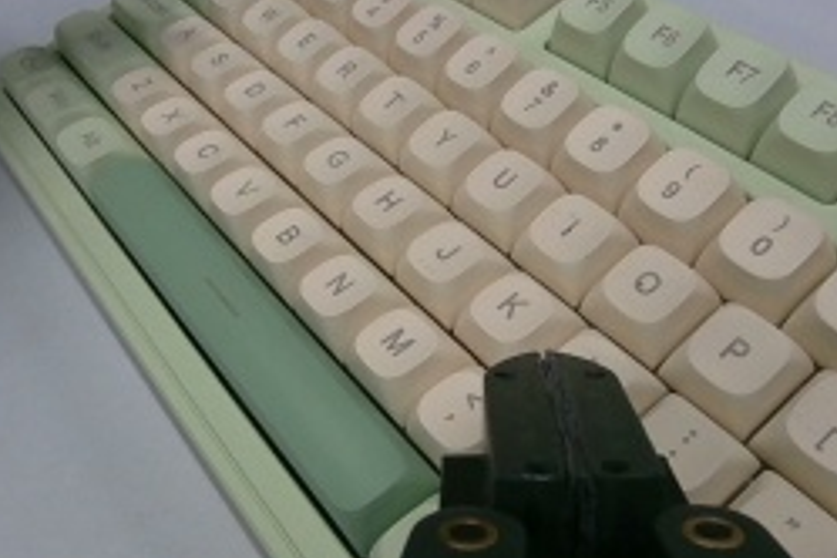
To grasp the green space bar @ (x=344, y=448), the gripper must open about 18 mm.
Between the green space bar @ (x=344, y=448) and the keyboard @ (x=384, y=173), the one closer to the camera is the green space bar.
